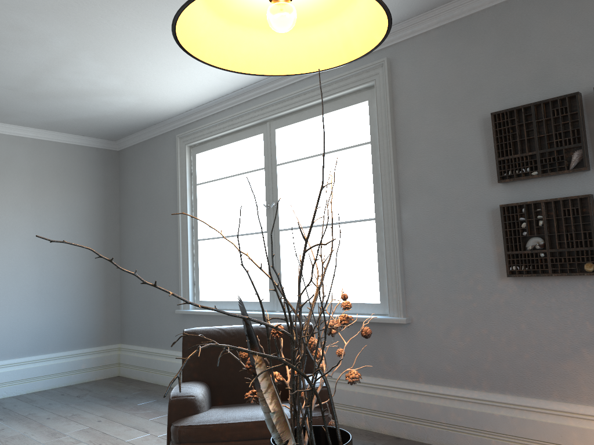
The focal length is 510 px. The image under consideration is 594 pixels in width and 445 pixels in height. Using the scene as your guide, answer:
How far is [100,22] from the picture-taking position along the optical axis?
3269 millimetres

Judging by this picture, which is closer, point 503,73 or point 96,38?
point 503,73

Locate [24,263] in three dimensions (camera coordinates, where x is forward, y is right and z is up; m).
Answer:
(5.33, -2.83, -0.46)

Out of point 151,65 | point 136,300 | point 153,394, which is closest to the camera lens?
point 151,65

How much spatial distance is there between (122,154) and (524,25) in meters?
4.67

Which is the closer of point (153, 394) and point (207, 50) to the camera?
point (207, 50)

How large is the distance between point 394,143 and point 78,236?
3906 mm

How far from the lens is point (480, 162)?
3111 millimetres

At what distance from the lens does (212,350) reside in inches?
119

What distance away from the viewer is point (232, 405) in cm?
290

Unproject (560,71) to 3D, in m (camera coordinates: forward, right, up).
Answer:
(2.82, 1.44, 0.81)

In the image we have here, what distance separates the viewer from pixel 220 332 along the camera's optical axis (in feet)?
10.1

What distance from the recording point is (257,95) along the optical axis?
14.8ft

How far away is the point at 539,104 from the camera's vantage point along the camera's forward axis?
9.26ft

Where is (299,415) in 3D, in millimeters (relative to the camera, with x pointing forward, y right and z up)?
(1106, 6, -423)

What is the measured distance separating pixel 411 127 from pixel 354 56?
7.19ft

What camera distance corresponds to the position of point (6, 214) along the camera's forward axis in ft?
17.2

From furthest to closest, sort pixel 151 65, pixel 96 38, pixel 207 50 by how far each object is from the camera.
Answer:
1. pixel 151 65
2. pixel 96 38
3. pixel 207 50

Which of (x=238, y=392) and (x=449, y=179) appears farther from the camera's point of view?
(x=449, y=179)

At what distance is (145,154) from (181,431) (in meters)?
4.02

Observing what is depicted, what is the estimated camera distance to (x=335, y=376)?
3.78 meters

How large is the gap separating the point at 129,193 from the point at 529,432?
477 cm

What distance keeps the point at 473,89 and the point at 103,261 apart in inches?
178
